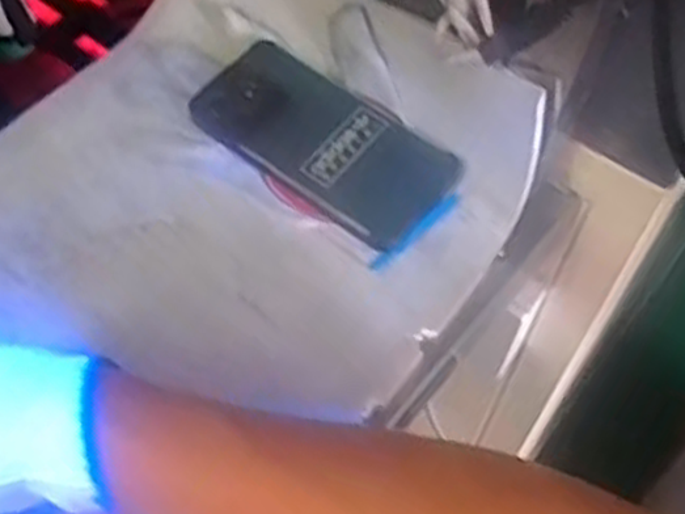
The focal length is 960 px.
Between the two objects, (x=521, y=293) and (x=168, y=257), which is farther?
(x=521, y=293)

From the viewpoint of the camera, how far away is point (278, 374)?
0.529 metres

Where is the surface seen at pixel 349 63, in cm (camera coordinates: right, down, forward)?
(0.4, -12.6, 62.3)

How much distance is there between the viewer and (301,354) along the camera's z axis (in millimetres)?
535

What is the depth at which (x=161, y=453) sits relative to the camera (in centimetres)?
33.3

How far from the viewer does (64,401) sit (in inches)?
13.61

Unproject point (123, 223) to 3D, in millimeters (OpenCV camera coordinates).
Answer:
(-131, -20, 570)

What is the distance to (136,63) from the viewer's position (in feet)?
2.099

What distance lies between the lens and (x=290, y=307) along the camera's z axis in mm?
552

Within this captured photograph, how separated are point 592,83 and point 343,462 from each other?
0.305 m

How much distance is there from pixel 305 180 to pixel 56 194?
0.498 ft

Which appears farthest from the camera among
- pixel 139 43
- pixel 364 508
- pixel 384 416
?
pixel 139 43

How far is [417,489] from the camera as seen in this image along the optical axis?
1.168 ft

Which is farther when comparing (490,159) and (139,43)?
(139,43)

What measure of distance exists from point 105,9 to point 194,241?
280 mm

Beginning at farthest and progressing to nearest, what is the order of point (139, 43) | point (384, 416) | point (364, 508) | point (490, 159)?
1. point (139, 43)
2. point (490, 159)
3. point (384, 416)
4. point (364, 508)

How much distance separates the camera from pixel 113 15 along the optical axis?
751 millimetres

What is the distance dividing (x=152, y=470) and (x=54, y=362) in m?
0.057

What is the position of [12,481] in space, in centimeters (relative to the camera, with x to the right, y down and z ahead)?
(-11.6, 7.9, 33.4)

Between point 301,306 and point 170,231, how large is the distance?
0.303ft

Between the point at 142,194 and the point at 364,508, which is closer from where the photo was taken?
the point at 364,508

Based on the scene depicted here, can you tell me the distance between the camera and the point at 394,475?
0.359 m

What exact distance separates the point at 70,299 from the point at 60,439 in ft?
0.682
